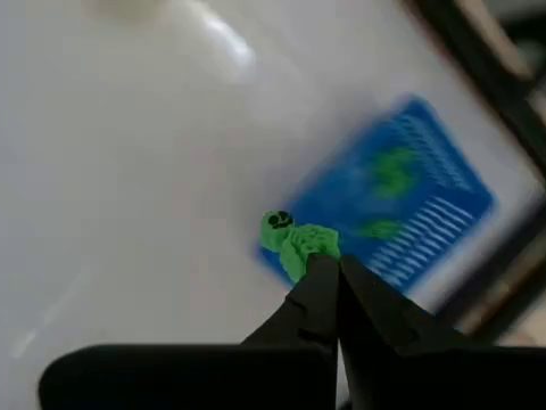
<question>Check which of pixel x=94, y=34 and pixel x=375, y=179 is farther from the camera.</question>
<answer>Pixel x=375, y=179</answer>
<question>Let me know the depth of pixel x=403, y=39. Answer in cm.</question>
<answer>28.7 centimetres</answer>
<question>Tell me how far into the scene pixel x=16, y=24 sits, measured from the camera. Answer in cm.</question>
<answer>25.2 centimetres</answer>
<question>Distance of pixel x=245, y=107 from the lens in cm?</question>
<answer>28.6 centimetres</answer>
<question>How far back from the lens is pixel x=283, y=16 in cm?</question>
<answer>27.2 centimetres</answer>
